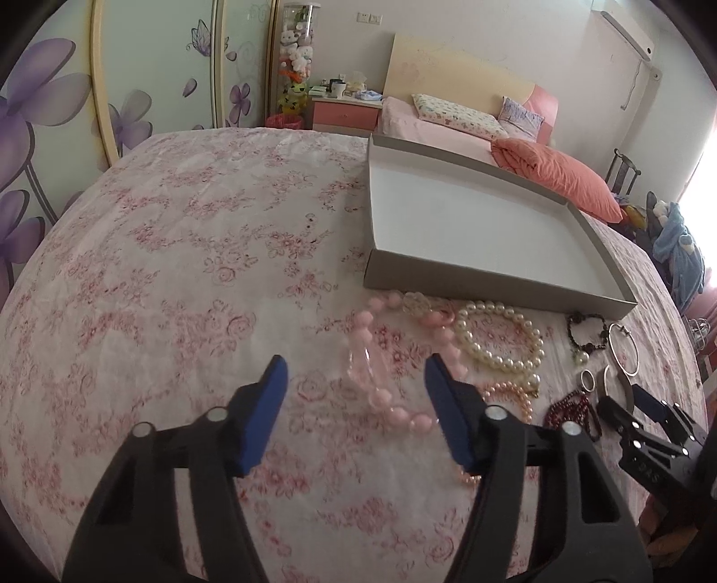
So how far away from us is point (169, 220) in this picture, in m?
0.199

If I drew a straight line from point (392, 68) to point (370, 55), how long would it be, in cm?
20.2

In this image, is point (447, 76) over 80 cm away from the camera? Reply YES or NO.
YES

